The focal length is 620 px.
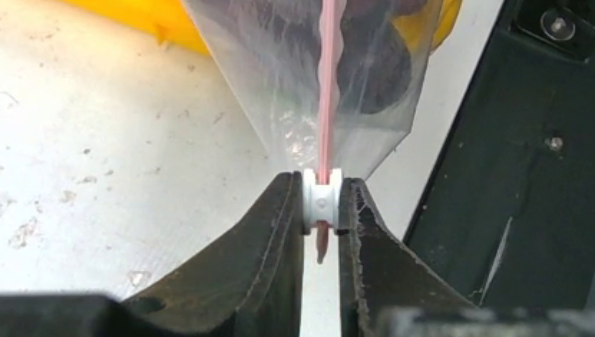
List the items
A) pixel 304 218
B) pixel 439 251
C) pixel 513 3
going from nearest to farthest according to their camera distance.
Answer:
pixel 304 218 < pixel 439 251 < pixel 513 3

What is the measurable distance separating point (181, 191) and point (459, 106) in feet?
0.713

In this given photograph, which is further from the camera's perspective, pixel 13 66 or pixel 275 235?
pixel 13 66

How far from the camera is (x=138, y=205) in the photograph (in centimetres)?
42.9

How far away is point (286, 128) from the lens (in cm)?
16.4

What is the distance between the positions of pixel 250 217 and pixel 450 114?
1.243 ft

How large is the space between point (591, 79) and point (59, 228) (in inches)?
16.28

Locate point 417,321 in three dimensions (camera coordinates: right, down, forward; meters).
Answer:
(0.006, 0.008, 0.033)

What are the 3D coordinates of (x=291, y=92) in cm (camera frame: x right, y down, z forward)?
(-0.1, -2.0, 16.3)

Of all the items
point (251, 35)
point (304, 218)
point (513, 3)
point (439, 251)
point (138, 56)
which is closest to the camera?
point (304, 218)

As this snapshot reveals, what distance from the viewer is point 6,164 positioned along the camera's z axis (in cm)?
43.0

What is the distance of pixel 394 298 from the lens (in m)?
0.079

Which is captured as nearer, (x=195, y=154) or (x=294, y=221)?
(x=294, y=221)

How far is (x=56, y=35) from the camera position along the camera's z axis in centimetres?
46.2

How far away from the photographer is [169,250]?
0.422 meters

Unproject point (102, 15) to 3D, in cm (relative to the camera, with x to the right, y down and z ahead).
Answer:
(-14.6, -11.6, 47.0)

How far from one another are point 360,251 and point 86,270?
0.352m

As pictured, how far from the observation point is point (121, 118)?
446 millimetres

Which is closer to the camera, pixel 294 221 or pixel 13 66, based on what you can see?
pixel 294 221

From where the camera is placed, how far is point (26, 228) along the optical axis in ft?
1.372

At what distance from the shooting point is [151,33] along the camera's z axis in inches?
18.05

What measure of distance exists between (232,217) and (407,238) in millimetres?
123

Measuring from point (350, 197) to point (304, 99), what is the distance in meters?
0.043
